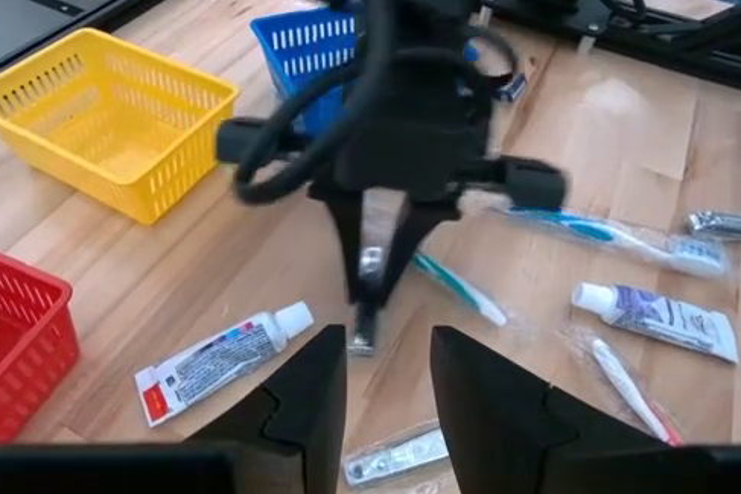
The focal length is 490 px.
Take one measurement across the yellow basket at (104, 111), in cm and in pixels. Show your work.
True size ≈ 15.3 cm
Opposite edges: (17, 65), (211, 166)
Apparent size = √((211 − 17)² + (166 − 65)²) = 219 px
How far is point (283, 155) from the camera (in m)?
0.256
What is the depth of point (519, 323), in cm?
30.8
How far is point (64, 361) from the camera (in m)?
0.266
